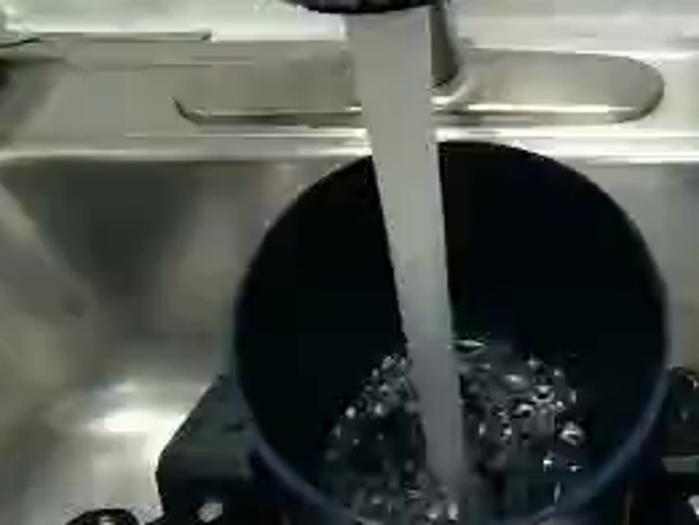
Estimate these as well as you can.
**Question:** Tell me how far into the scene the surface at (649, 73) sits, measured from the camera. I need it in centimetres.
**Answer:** About 31.1 centimetres.

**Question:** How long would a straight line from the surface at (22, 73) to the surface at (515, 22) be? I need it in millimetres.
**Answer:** About 300 millimetres.

